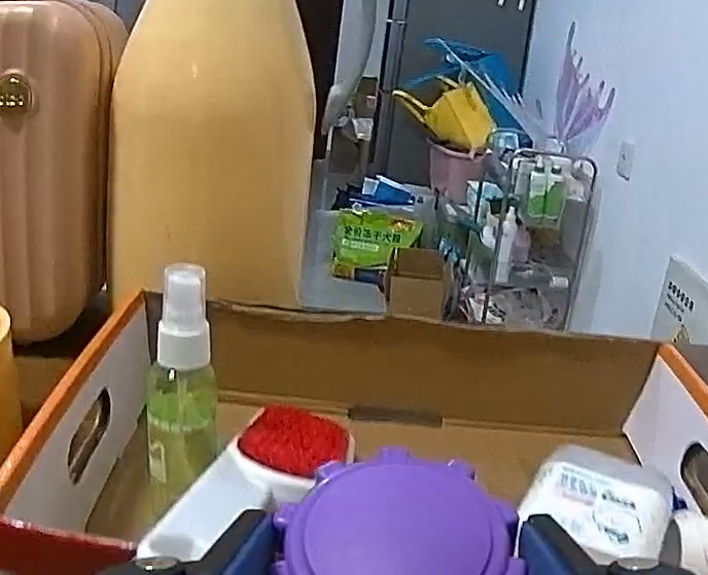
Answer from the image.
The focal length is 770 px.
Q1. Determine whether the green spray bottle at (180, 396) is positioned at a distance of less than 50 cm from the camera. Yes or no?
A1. Yes.

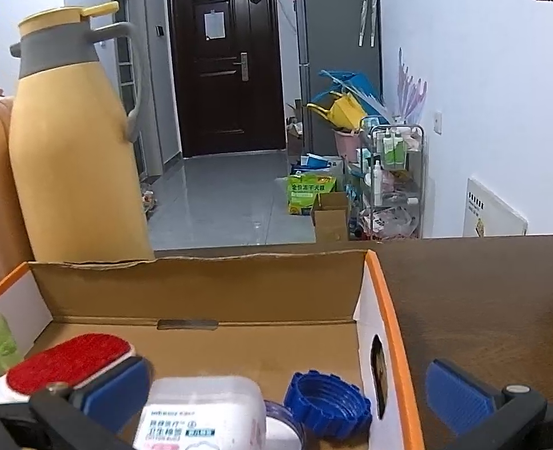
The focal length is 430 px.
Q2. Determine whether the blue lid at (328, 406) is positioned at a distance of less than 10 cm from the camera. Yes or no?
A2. No.

